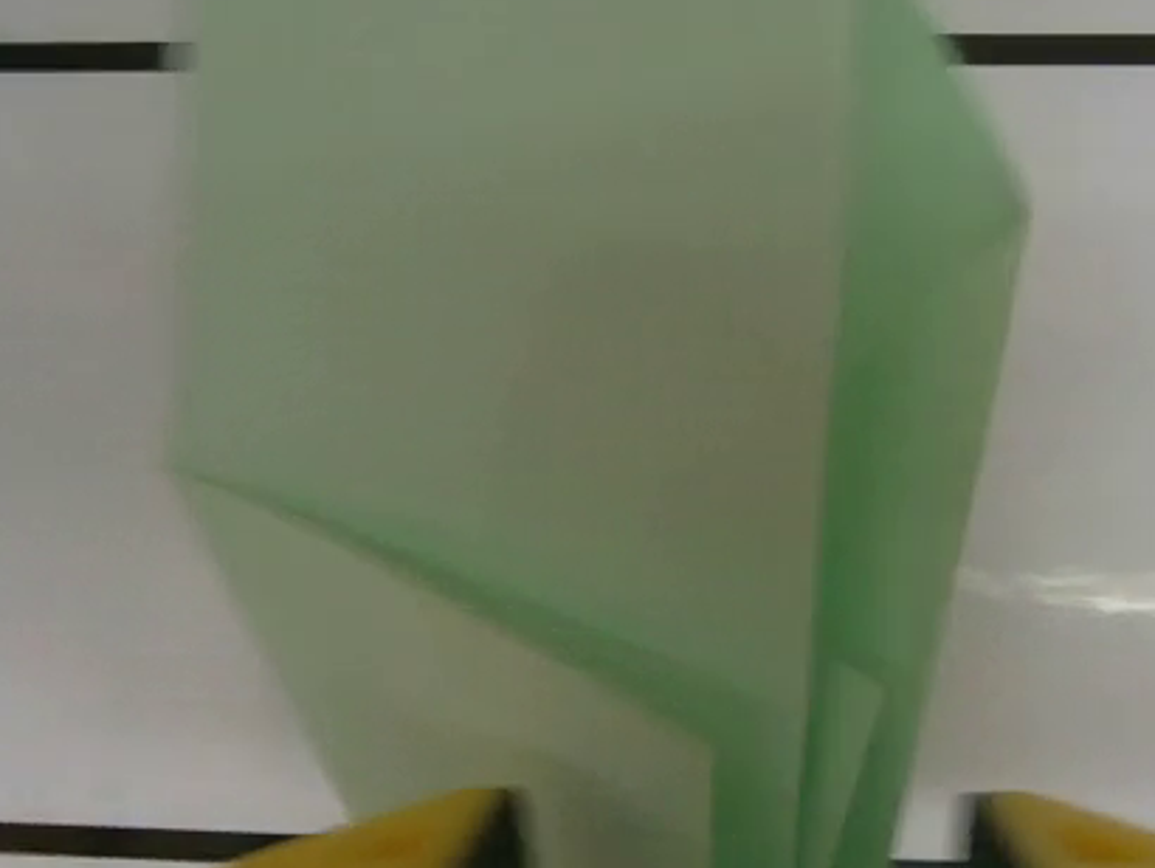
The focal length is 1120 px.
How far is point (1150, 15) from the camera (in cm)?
13.6
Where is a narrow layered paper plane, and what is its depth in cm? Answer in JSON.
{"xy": [564, 314], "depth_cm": 13.7}
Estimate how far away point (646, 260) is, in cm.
13.6
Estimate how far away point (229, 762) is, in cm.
13.8
